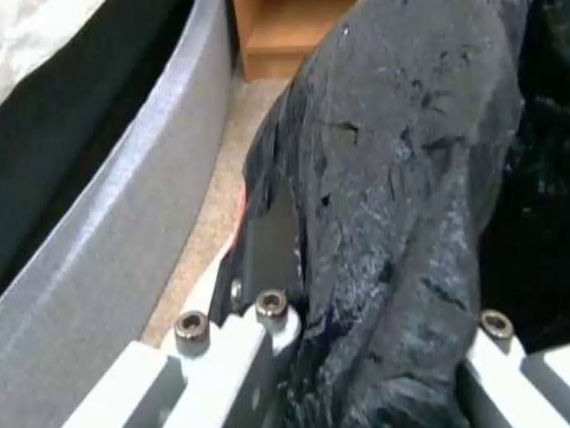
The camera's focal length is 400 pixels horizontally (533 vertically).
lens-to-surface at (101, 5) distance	0.515 m
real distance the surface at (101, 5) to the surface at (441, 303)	0.557 m
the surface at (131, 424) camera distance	0.072 m
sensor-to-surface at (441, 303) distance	0.081 m
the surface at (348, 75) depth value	0.116 m
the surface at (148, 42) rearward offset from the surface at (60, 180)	0.157 m
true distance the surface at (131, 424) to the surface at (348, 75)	0.087 m
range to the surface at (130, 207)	0.534 m
